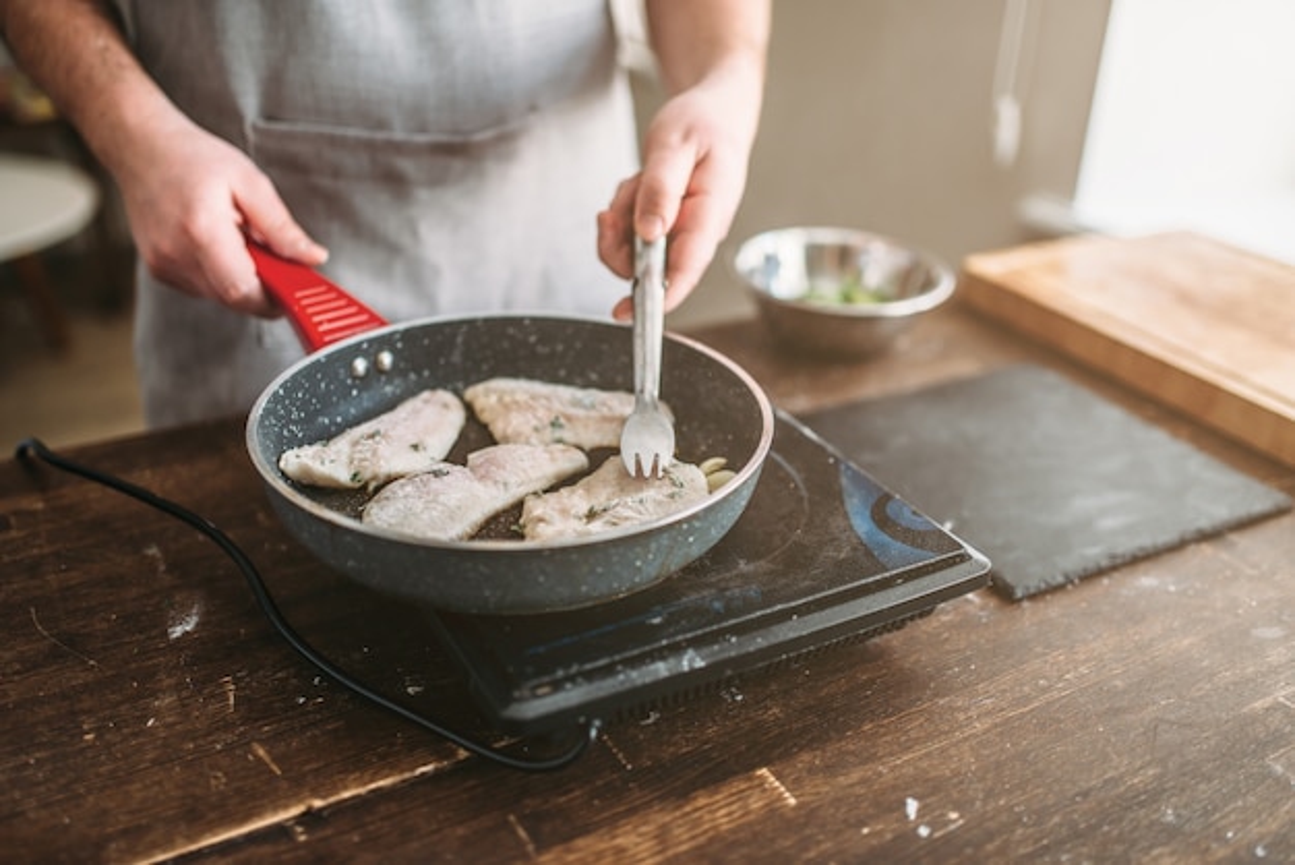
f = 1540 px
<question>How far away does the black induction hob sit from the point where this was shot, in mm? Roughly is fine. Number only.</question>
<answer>748</answer>
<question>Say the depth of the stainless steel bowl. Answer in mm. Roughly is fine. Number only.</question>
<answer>1229</answer>
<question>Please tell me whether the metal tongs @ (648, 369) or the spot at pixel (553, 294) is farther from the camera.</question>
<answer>spot at pixel (553, 294)</answer>
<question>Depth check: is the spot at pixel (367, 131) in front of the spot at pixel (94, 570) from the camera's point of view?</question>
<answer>no</answer>
